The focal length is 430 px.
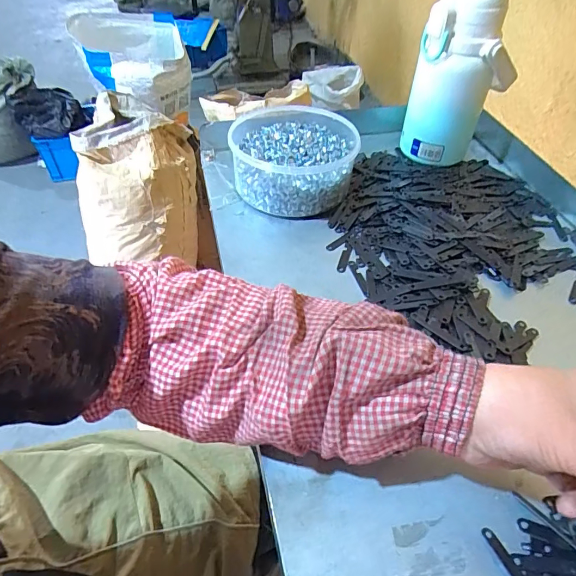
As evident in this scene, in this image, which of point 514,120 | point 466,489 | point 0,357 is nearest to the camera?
point 0,357

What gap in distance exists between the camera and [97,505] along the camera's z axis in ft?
1.427

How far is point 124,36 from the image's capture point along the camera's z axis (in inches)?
56.21

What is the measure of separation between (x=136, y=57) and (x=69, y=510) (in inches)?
55.15

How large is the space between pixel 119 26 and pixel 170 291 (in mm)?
1497

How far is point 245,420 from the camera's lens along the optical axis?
27.4 centimetres

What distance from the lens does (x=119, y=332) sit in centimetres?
26.2

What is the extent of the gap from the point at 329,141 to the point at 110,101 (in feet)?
3.147

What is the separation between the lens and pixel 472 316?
1.243 feet

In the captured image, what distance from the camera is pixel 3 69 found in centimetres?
180.5

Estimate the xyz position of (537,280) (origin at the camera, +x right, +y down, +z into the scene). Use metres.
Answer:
(0.247, -0.008, 0.422)

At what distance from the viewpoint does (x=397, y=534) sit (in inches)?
10.56

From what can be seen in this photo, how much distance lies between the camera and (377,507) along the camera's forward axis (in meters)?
0.277

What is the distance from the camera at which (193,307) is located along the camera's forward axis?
0.276 meters

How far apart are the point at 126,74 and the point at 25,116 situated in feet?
2.546

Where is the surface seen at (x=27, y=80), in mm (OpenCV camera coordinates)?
(-1077, -857, 1768)

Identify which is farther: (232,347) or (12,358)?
(232,347)

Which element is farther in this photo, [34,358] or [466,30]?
[466,30]

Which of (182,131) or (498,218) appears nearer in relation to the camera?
(498,218)

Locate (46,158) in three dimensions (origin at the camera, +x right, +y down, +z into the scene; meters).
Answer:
(-1.109, -0.596, 1.963)

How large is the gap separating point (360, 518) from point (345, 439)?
60 mm

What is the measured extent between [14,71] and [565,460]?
2288 millimetres

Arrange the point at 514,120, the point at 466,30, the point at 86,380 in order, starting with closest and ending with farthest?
the point at 86,380, the point at 466,30, the point at 514,120
